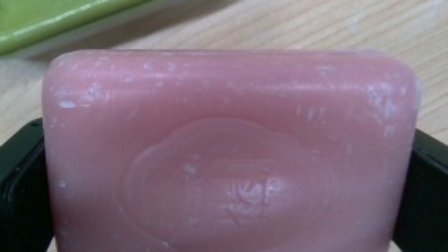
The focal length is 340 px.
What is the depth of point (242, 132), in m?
0.064
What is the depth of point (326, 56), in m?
0.065
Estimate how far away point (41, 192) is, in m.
0.077
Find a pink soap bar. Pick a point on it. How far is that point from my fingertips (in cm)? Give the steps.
Where the fingertips would meet: pixel (208, 133), depth ≈ 11.2 cm
Pink soap bar: pixel (230, 154), depth ≈ 6.6 cm
Ahead = object depth − fingertip depth = 6.6 − 11.2 = -4.6 cm
Right of the fingertips ≈ 0.0 cm
Down from the fingertips ≈ 0.3 cm
Total distance = √(ahead² + right² + down²) = √((-4.6)² + 0.0² + 0.3²) = 4.6 cm
